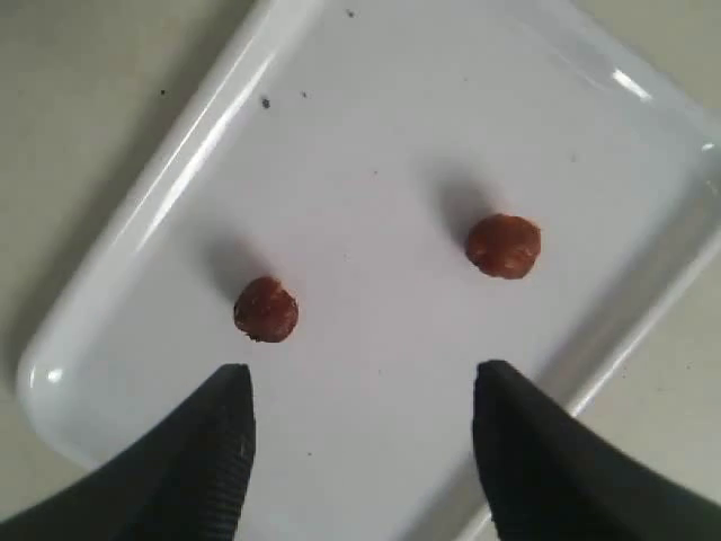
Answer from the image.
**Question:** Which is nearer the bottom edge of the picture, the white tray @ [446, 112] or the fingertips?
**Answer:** The fingertips.

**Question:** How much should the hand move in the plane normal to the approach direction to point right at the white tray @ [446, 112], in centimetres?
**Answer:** Right 3.4cm; up 4.8cm.

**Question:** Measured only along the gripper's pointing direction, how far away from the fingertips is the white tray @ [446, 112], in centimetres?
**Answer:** 12.2cm.

